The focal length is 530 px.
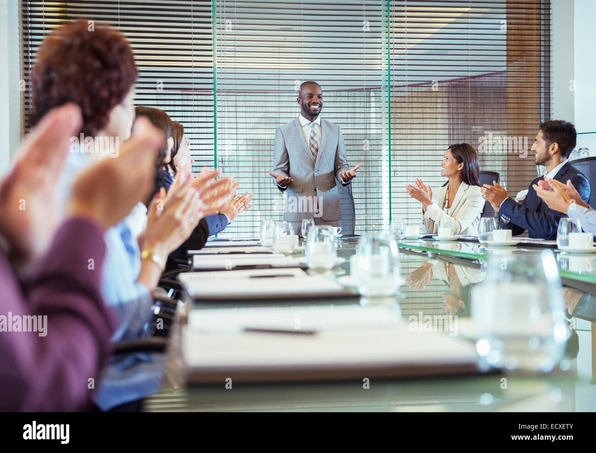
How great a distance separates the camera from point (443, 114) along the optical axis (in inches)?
195

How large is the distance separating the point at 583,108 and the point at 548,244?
3.04 metres

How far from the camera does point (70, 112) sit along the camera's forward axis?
0.62m

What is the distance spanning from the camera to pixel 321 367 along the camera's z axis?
59 centimetres

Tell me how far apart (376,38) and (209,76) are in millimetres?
1537

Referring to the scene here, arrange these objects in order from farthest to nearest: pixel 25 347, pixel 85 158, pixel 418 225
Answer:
pixel 418 225 → pixel 85 158 → pixel 25 347

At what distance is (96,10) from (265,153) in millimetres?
1823

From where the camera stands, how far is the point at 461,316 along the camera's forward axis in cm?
93

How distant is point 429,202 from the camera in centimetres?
371

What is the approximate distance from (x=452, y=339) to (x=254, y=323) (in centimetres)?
28

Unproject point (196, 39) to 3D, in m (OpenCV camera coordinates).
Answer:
(-0.87, -1.61, 4.57)

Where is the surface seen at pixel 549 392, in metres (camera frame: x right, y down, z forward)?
(0.27, 0.18, 0.57)

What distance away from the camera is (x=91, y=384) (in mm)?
620

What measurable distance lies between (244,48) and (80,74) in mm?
3737

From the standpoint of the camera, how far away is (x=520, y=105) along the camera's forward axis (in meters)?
4.94

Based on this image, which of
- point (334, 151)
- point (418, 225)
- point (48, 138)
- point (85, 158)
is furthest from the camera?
point (418, 225)

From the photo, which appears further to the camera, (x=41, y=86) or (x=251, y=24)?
(x=251, y=24)

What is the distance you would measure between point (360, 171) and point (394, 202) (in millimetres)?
460

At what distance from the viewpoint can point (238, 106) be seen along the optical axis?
459 centimetres

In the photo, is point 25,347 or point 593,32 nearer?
point 25,347

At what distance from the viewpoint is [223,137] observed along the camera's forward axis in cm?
460

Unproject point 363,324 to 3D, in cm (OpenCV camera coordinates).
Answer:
(10, 14, 78)

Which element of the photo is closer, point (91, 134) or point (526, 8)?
point (91, 134)
